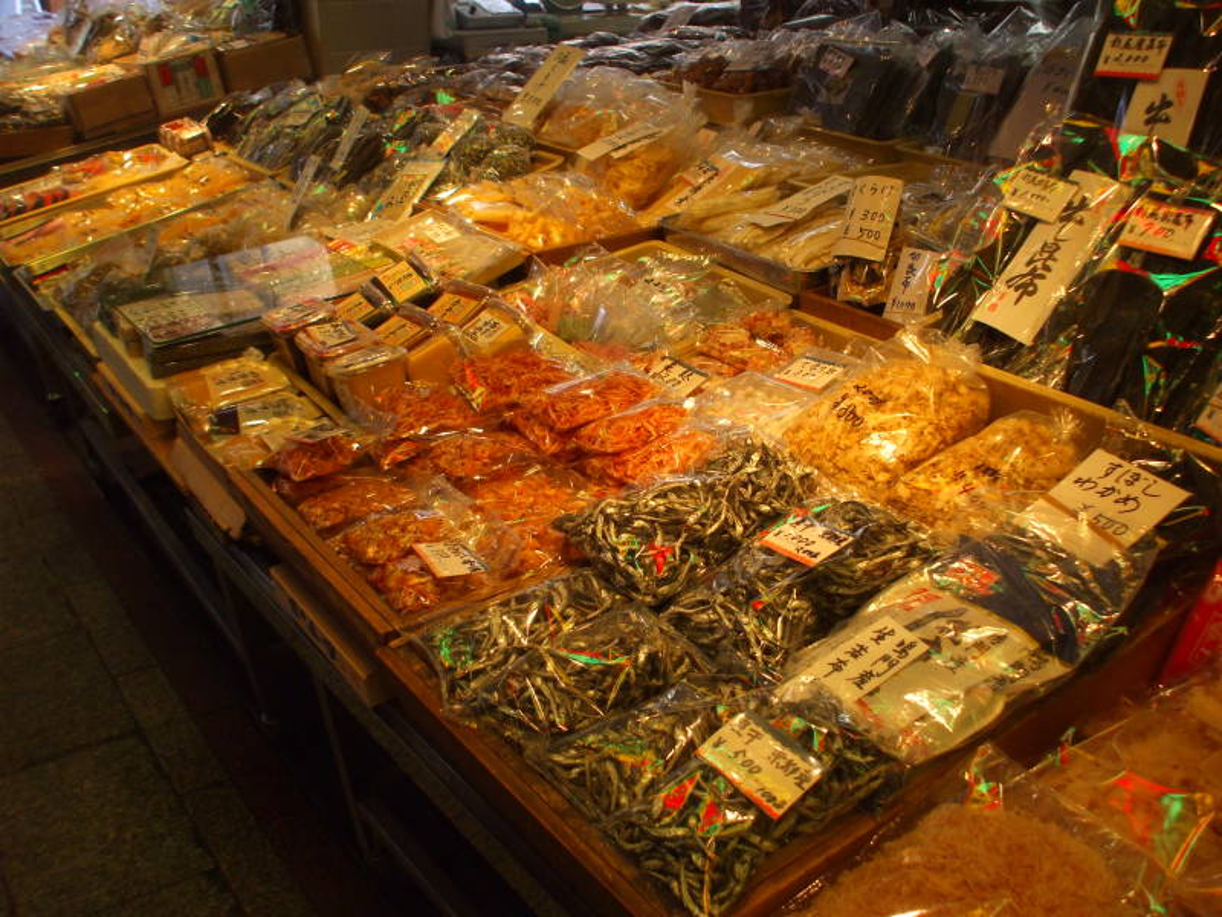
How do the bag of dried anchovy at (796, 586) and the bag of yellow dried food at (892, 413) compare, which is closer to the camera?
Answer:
the bag of dried anchovy
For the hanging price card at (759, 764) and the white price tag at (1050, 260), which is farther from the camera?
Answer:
the white price tag
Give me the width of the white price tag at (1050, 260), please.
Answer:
6.9 cm
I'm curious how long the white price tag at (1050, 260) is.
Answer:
21.1 cm
